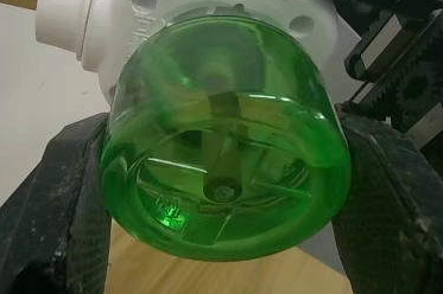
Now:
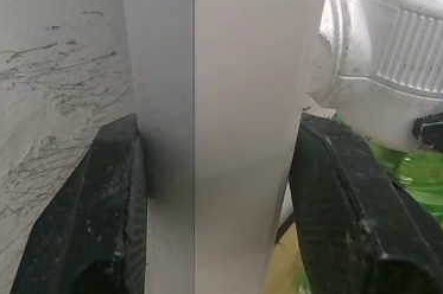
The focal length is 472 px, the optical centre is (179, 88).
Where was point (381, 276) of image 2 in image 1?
on the gripper
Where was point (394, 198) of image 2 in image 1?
on the gripper
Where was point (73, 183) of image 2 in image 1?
on the gripper
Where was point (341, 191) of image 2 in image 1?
on the gripper
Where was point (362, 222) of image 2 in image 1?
on the gripper
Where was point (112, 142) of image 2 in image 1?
on the gripper
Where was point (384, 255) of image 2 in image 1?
on the gripper
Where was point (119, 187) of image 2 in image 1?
on the gripper
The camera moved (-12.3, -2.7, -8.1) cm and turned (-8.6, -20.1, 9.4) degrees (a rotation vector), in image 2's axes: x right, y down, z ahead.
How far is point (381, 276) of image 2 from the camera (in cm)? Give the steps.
Same point in image 1: it moves with the camera, so can't triangulate
Depth by eye ≈ 5.8 cm
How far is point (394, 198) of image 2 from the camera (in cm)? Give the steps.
Same point in image 1: it moves with the camera, so can't triangulate
Depth by eye ≈ 6.5 cm
